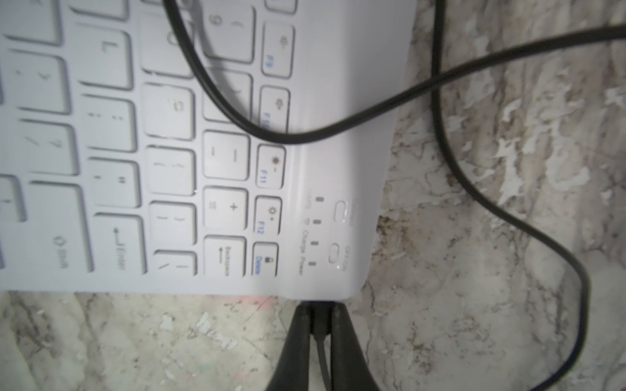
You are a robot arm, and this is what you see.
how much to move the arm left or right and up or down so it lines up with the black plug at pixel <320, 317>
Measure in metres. 0.002 meters right, 0.002 meters up
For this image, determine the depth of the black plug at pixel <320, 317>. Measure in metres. 0.094 meters
